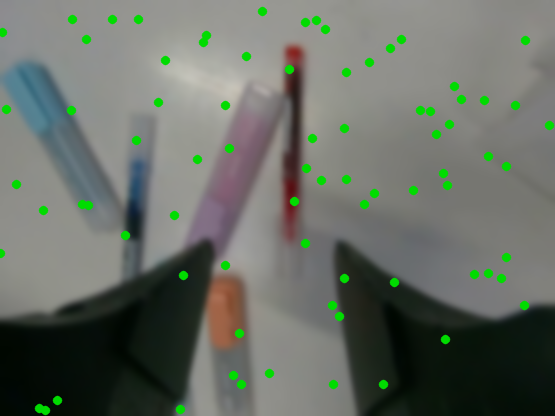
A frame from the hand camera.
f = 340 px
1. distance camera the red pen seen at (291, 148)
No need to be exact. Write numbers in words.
twenty centimetres
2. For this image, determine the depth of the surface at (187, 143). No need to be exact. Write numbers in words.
twenty-two centimetres
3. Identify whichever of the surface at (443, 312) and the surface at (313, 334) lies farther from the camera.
the surface at (313, 334)
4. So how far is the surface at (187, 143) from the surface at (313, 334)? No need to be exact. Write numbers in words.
fifteen centimetres
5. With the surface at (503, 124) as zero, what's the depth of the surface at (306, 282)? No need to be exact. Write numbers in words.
four centimetres
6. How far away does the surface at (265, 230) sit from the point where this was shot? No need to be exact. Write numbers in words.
twenty-two centimetres
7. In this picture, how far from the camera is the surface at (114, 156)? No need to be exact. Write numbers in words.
twenty-three centimetres
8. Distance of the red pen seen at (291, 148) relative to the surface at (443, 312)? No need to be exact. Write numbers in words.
fourteen centimetres
